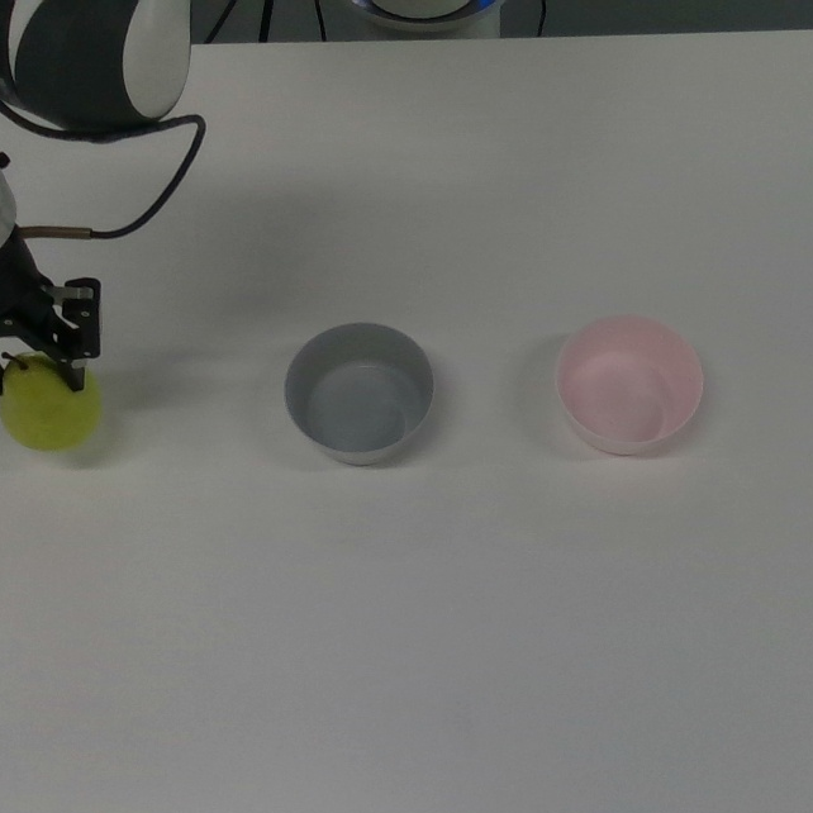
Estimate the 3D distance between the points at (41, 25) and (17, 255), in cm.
17.2
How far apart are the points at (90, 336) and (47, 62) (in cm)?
23.5
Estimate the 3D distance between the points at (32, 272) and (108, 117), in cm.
16.6
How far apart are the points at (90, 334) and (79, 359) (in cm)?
5.1
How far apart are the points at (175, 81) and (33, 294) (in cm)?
20.0
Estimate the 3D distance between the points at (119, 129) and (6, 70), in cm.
6.1
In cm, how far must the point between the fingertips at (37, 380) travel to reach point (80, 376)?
3.7
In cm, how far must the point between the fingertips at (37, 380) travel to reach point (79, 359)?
4.5
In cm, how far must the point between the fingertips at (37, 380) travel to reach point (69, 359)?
5.9
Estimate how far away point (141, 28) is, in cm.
58.4
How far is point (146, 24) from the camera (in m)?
0.586
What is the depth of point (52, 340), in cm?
78.0
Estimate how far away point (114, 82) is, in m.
0.587
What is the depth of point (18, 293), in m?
0.714
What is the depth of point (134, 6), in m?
0.580
